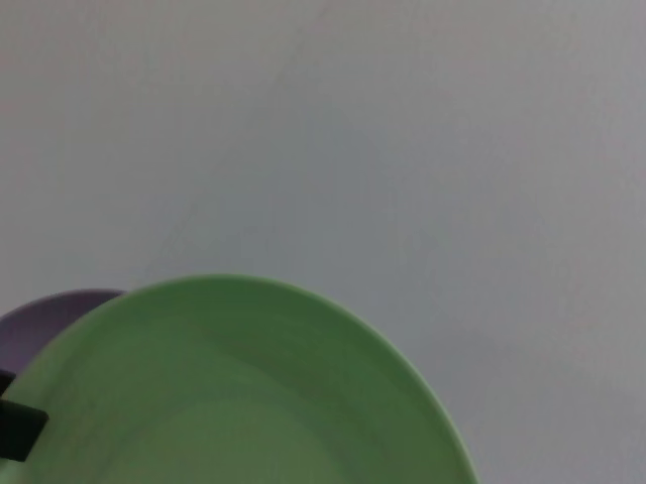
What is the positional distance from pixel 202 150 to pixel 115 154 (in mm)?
93

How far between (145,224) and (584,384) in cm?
43.6

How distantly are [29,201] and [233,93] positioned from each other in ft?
0.796

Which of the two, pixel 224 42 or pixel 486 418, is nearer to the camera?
pixel 486 418

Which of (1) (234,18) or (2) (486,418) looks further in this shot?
(1) (234,18)

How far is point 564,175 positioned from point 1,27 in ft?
2.163

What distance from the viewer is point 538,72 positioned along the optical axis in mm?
626

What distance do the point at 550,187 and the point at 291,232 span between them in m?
0.249

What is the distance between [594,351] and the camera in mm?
510

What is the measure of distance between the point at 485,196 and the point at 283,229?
198 millimetres

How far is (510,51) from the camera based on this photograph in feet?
2.104

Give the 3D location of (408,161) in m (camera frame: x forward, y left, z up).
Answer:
(0.611, -0.078, 0.082)

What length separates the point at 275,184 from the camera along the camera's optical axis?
628 millimetres

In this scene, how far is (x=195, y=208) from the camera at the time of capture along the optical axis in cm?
63.0

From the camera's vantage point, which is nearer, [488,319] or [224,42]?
[488,319]

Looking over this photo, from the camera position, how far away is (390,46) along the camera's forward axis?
672 mm

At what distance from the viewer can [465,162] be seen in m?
0.600

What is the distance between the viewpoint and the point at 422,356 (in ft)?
1.744

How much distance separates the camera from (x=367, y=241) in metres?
0.584

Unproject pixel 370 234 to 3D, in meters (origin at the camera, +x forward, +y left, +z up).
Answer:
(0.586, -0.039, 0.009)

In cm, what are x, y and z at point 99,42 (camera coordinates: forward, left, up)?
(71.0, 26.5, 23.1)
